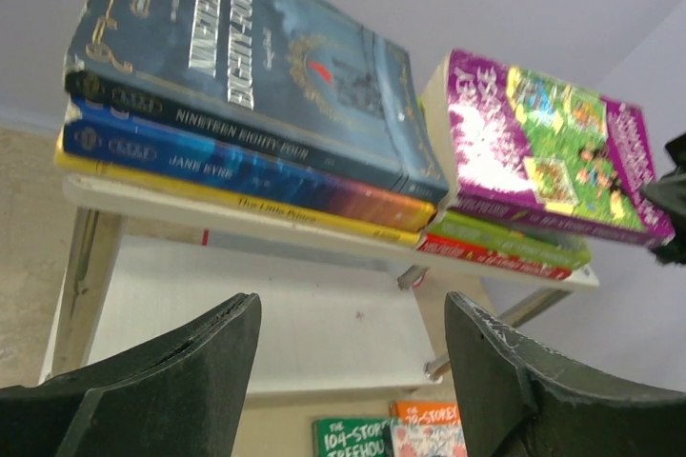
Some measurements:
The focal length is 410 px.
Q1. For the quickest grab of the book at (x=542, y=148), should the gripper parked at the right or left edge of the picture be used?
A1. Right.

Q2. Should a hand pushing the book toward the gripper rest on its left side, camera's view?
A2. No.

